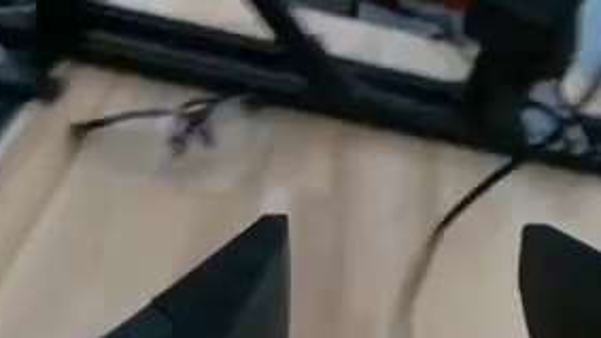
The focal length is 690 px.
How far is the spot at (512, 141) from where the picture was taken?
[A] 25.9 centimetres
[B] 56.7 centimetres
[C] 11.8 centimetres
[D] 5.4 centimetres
B
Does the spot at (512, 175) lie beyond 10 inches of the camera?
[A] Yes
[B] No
A
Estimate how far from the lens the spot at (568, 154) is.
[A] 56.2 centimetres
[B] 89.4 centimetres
A
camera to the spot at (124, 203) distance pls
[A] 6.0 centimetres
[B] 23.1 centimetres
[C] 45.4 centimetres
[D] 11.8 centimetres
C
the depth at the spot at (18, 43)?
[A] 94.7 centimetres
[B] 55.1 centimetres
B
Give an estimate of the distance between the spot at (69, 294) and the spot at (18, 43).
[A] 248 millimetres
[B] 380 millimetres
A
